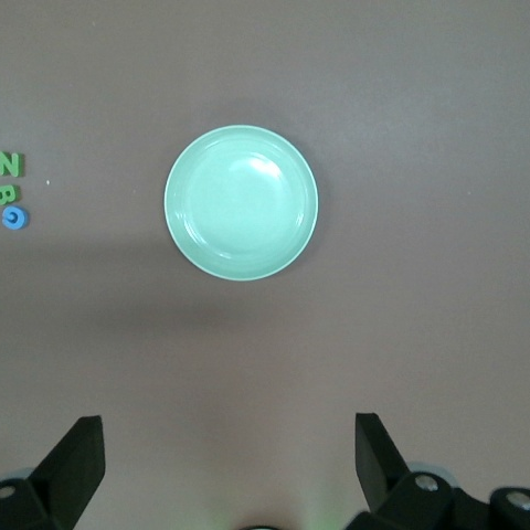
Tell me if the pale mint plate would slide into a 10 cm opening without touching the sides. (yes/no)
No.
